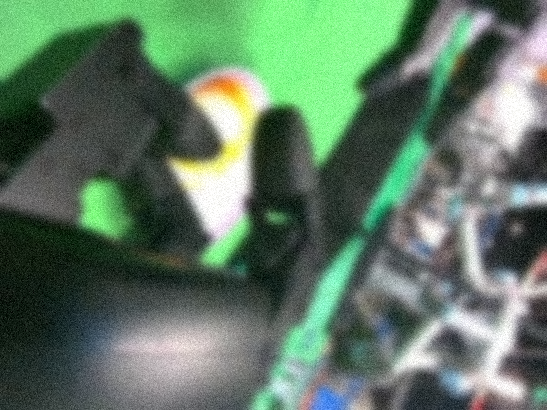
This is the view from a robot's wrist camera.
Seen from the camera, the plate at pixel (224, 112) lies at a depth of 286 millimeters.
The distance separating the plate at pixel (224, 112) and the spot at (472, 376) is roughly 1068 millimeters.
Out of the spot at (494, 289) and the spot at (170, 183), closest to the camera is the spot at (170, 183).
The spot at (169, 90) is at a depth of 99 millimeters.
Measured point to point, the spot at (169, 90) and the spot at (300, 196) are 56 millimeters apart.
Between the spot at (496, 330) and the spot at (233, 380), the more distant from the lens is the spot at (496, 330).
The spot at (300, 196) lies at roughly 121 millimeters from the camera.
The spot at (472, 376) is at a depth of 947 millimeters.
